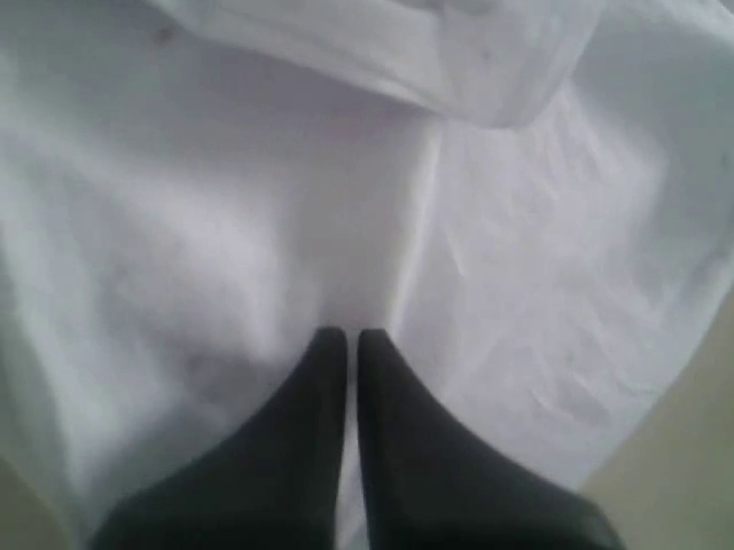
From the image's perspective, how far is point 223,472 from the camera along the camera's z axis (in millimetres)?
63

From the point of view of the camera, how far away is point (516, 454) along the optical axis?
19.6 cm

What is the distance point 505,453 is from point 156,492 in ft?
0.514

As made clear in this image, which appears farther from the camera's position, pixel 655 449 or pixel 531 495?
pixel 655 449

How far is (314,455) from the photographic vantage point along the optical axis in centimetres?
7.0

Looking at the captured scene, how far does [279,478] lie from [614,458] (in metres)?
0.214

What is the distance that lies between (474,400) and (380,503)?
0.110 metres

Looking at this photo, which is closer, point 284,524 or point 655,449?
point 284,524

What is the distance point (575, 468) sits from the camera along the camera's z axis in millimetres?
217

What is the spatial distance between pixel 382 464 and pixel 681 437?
0.828 ft

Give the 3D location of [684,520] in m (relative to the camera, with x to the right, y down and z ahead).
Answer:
(0.154, 0.131, 0.274)

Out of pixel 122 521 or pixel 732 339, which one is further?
pixel 732 339

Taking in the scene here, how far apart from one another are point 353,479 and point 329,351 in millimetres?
61

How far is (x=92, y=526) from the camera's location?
109 mm

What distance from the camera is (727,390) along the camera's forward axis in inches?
11.77

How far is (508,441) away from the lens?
0.193 metres

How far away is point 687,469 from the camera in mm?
275

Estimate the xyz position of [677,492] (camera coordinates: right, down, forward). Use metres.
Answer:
(0.148, 0.115, 0.269)

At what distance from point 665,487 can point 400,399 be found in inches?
9.33

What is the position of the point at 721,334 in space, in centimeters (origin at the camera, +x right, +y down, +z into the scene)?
(18.3, 4.3, 29.2)

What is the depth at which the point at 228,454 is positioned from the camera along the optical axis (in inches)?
2.70
